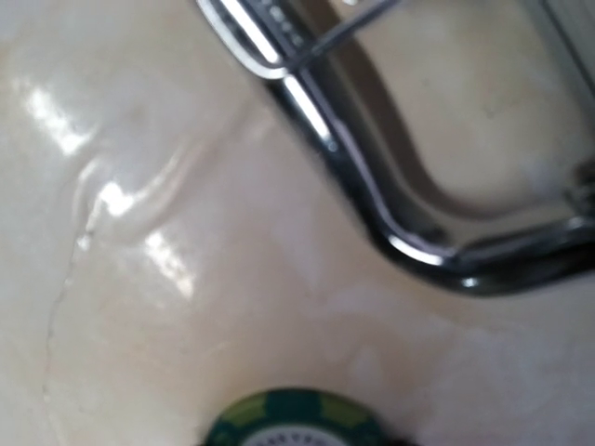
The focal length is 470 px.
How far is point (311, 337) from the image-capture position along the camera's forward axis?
85mm

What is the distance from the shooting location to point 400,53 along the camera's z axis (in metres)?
0.069

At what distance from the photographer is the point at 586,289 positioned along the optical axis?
79mm

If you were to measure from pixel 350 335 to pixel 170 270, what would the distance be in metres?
0.034

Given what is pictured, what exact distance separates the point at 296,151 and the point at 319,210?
0.010m

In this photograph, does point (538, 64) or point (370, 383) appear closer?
point (538, 64)

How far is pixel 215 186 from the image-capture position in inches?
3.05

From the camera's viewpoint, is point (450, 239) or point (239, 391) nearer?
point (450, 239)

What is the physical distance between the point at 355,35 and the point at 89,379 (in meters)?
0.084

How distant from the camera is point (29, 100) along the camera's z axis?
75 mm

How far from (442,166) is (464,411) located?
0.050 metres

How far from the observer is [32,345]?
3.57 inches

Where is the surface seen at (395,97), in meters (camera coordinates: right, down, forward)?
(0.016, -0.019, 0.071)

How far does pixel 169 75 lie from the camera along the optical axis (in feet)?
0.237

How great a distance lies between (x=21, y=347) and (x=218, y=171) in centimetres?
6.0

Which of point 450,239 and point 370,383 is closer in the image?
point 450,239

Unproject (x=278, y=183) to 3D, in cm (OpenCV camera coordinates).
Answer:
(-0.2, -0.6, 7.7)

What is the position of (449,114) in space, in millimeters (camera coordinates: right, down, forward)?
(24, -17, 71)

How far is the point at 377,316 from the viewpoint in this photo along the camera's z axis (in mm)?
83

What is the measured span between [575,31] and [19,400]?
131 millimetres

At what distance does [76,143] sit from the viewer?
0.077 meters
